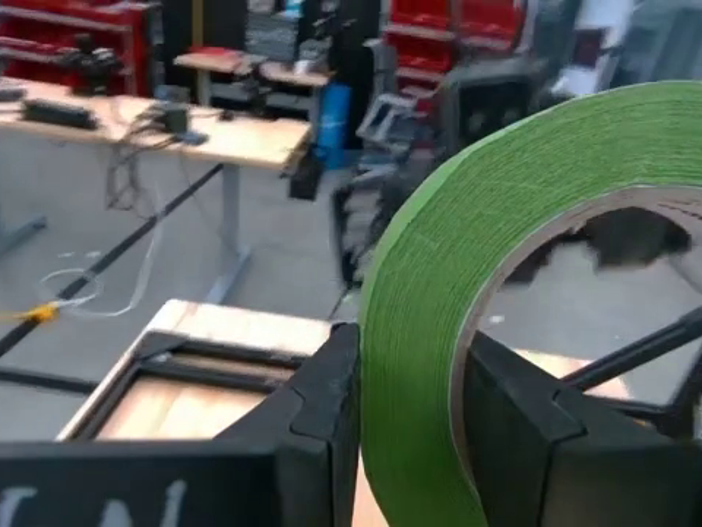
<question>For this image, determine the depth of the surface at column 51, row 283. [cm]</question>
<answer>Roughly 228.0 cm from the viewpoint.</answer>
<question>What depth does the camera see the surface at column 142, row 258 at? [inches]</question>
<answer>Approximately 101.0 in.</answer>
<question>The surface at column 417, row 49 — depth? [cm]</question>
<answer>Estimated at 372.3 cm.</answer>
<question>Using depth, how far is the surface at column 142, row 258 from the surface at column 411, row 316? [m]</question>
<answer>Estimated: 2.718 m.</answer>
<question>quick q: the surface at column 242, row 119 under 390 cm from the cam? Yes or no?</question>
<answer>yes</answer>
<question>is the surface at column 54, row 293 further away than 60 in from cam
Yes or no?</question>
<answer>yes</answer>
